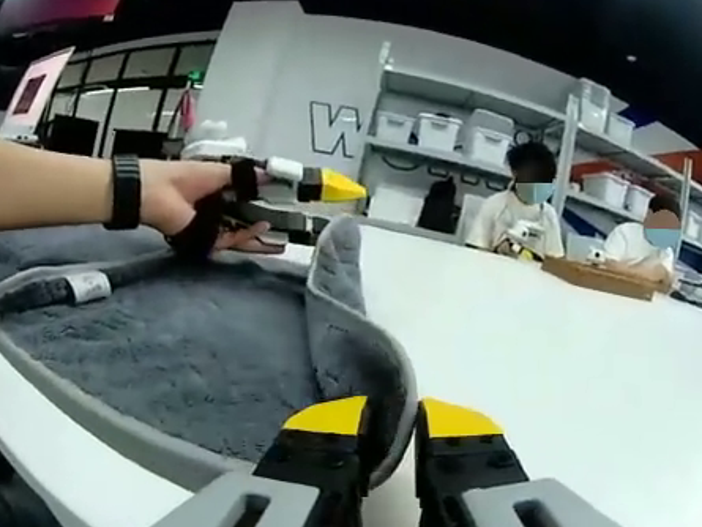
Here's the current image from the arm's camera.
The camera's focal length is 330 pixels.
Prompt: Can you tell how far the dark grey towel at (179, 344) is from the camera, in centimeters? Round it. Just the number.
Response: 18

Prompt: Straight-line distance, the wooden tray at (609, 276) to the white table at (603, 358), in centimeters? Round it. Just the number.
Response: 67

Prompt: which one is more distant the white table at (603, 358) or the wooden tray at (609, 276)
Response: wooden tray

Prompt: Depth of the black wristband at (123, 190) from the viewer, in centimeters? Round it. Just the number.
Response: 19

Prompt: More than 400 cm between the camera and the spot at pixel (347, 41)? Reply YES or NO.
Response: NO.

